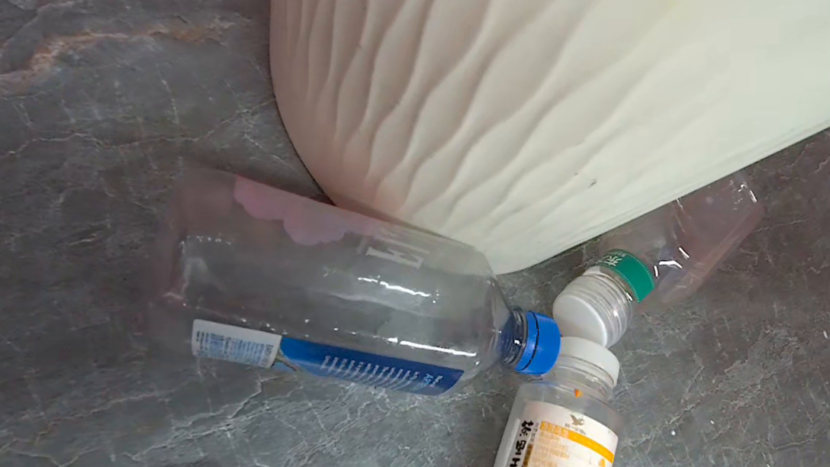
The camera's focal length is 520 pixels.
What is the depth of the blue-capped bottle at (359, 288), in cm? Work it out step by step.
Real size ≈ 6.4 cm
Endpoints: (333, 377), (380, 220)
Apparent size = sqrt((380 - 333)^2 + (377 - 220)^2) = 164 px
Distance from the camera = focal length * real size / apparent size = 520 * 6.4 / 164 = 20.3 cm
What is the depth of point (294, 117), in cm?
25.1
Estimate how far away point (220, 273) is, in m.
0.183
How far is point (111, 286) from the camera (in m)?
0.221
